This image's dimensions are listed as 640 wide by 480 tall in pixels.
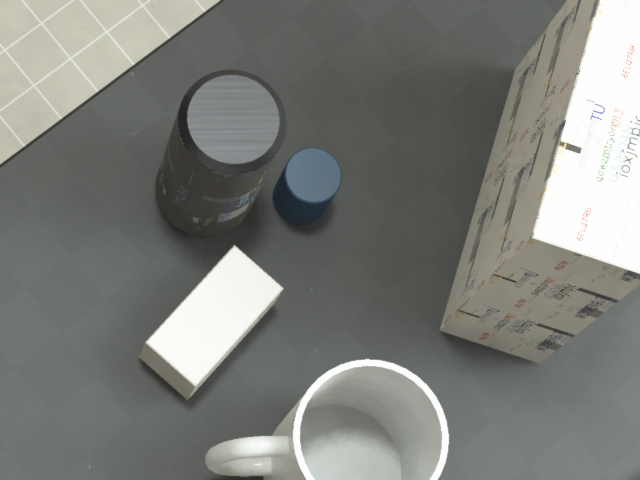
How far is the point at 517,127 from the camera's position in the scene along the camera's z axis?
1.26 m

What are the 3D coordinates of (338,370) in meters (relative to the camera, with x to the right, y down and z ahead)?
(0.009, 0.063, 1.177)

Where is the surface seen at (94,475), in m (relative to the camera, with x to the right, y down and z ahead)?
(-0.117, 0.122, 1.260)

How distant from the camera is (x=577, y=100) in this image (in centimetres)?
112.4

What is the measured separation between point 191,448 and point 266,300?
89 millimetres

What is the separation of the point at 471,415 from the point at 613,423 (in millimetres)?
78

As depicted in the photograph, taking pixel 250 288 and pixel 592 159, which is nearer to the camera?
pixel 592 159

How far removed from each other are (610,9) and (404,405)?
0.23m

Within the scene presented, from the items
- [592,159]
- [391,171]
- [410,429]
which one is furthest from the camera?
[391,171]

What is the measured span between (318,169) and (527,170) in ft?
0.43

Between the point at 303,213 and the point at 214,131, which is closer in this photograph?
the point at 214,131

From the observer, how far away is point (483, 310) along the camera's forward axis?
4.080 ft

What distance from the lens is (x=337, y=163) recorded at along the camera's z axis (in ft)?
4.17

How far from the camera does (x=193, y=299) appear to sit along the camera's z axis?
4.095ft

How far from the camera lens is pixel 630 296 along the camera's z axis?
1328 millimetres

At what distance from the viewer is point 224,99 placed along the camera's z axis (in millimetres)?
1178

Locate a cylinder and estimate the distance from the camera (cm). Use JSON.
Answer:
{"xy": [307, 186], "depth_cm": 126.4}

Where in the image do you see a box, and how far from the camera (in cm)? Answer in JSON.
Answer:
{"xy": [210, 322], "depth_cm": 124.7}

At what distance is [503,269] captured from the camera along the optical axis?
1165 millimetres
